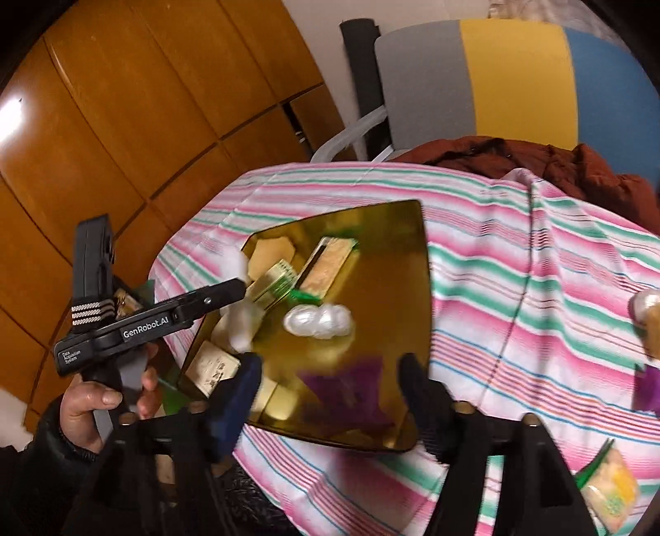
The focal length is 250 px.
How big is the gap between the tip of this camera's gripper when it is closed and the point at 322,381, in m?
0.14

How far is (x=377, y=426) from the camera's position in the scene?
0.661ft

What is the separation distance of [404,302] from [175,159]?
959mm

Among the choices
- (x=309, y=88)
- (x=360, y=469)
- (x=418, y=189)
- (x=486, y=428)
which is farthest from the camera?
(x=309, y=88)

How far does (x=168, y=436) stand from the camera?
0.06m

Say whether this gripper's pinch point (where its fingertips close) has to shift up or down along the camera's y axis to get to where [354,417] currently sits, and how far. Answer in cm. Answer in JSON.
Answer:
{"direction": "down", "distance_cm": 8.4}

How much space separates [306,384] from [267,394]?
49 mm

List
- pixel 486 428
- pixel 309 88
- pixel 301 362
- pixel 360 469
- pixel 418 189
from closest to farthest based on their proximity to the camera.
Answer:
pixel 486 428 → pixel 360 469 → pixel 301 362 → pixel 418 189 → pixel 309 88

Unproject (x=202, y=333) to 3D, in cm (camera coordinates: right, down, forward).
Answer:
(-16.5, 5.8, 29.8)

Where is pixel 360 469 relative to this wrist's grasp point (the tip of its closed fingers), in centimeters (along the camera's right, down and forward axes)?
(2.6, 12.1, 5.0)

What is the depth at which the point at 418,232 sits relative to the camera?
317mm

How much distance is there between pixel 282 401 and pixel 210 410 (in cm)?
19.3

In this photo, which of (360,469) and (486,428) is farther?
(360,469)

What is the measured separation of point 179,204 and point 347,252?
2.683ft

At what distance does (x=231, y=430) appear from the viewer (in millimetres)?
74

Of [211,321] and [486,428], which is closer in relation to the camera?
[486,428]

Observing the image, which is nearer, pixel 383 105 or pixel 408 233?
pixel 408 233

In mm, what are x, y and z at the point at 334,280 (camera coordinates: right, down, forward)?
(7, -11, 331)

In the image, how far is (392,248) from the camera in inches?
12.81

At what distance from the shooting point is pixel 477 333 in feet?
0.69

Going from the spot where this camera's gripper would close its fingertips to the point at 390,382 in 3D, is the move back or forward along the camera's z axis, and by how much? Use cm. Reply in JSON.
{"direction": "forward", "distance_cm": 9.4}

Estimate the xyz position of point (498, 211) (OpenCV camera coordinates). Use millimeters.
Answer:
(238, -109, 286)

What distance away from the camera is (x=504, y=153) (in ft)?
1.45

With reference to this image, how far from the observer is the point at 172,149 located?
0.71 m

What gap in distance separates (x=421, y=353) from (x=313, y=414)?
122 mm

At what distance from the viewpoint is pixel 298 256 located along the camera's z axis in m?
0.39

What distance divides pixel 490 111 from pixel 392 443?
936 millimetres
